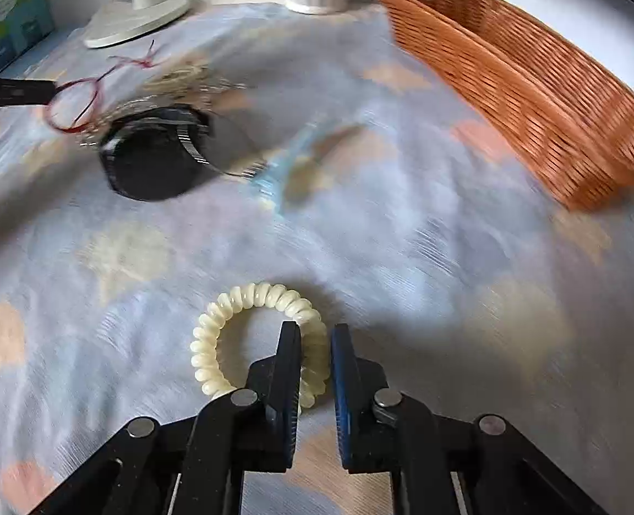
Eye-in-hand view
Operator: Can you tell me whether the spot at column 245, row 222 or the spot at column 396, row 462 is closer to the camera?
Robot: The spot at column 396, row 462.
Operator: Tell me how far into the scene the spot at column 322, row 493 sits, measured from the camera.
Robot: 10.0 cm.
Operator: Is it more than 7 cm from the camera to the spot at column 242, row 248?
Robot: Yes.
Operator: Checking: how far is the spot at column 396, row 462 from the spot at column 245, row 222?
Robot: 12.8 cm.
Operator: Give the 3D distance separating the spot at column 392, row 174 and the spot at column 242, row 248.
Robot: 9.2 cm.
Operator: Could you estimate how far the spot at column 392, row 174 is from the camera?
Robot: 18.3 cm.
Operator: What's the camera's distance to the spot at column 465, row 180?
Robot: 18.3 cm.
